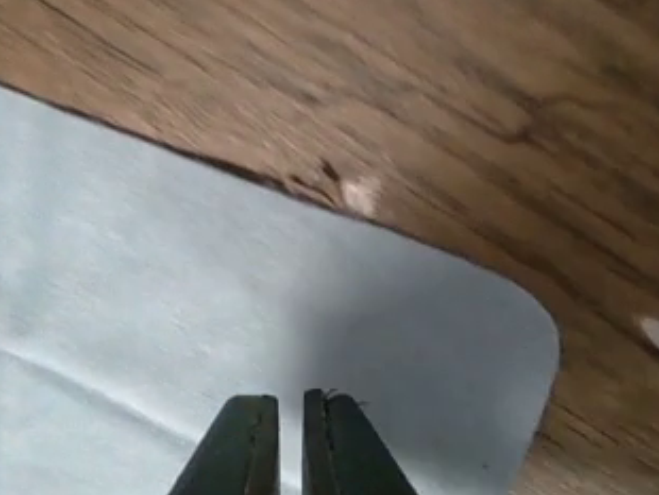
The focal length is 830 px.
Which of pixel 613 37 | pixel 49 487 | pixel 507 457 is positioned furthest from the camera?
pixel 49 487

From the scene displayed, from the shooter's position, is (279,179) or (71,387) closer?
(279,179)

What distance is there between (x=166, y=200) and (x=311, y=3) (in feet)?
0.103

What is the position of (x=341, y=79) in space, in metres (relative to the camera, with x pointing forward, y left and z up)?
(0.089, -0.001, 0.018)

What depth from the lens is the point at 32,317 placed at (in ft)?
0.384

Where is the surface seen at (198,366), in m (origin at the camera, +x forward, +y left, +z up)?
(0.111, 0.017, -0.015)

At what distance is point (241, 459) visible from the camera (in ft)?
0.254

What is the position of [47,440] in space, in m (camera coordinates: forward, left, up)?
(0.126, 0.042, -0.029)

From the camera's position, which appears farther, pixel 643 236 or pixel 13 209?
pixel 13 209

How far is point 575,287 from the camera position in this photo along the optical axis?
91 millimetres

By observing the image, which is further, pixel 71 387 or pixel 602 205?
pixel 71 387

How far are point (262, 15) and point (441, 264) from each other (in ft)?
0.111

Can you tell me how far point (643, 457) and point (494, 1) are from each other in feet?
0.172

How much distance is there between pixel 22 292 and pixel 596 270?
76mm

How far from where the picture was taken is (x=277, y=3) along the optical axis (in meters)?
0.088

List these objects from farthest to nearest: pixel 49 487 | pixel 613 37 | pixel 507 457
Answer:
pixel 49 487
pixel 507 457
pixel 613 37

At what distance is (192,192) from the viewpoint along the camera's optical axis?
0.101 m

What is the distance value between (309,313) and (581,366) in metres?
0.031

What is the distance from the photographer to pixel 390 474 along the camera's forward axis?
0.246ft

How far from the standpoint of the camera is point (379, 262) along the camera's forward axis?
0.097 m

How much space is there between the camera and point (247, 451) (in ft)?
0.262

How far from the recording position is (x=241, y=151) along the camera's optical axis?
0.097 metres

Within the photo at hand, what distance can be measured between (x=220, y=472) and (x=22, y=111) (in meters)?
0.056
